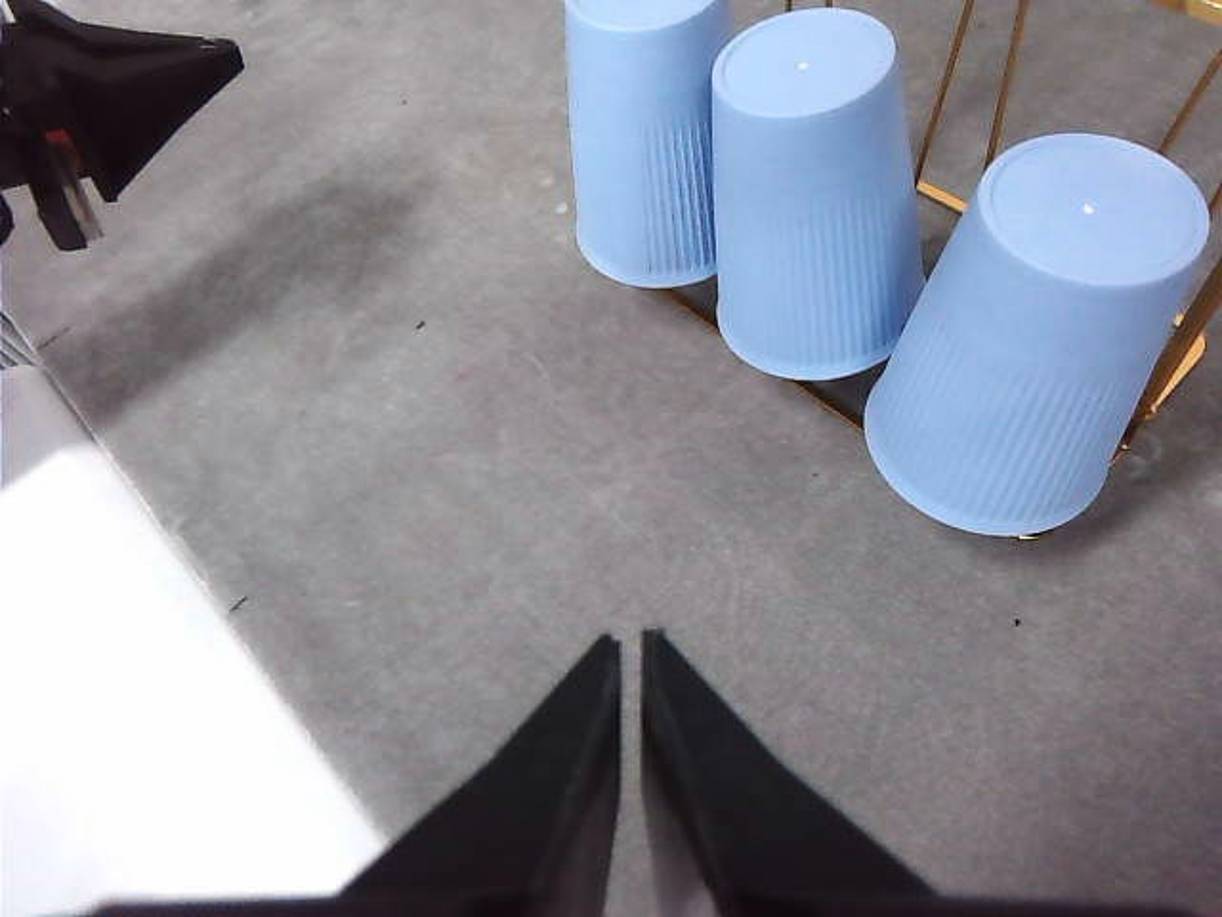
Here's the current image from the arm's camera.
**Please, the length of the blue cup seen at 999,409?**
0.119 m.

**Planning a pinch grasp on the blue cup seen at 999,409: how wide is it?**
0.064 m.

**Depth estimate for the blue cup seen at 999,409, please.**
0.243 m.

